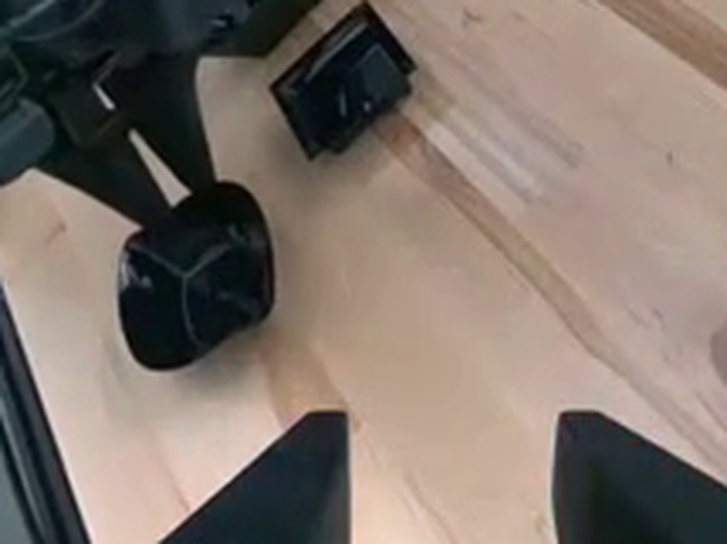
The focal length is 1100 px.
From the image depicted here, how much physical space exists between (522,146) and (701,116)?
7.3 cm

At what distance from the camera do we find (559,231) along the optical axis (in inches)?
15.96

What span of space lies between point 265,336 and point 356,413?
0.228 feet

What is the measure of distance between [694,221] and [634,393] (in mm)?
64

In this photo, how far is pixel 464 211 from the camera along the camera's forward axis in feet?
1.436

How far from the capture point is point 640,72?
415 millimetres

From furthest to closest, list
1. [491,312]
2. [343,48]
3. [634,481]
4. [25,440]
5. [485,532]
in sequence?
[25,440], [343,48], [491,312], [485,532], [634,481]

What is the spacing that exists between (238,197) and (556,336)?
165 mm

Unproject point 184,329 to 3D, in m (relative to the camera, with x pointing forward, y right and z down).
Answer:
(0.457, -0.074, 0.024)

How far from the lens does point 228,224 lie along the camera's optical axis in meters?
0.469

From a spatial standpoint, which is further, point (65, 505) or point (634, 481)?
point (65, 505)

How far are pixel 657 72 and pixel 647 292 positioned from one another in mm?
90

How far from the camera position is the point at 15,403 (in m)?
0.562

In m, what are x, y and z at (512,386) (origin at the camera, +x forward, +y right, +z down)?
(0.389, 0.053, 0.041)

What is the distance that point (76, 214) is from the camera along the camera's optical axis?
1.983 feet

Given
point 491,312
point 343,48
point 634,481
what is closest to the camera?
point 634,481

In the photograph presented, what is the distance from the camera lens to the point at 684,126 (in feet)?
1.285

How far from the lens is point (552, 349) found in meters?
0.385

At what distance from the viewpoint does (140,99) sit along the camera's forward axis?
0.473 meters

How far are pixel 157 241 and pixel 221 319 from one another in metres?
0.046

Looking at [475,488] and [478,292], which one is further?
[478,292]

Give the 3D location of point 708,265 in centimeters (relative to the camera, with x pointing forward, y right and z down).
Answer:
(36.3, 11.4, -0.2)
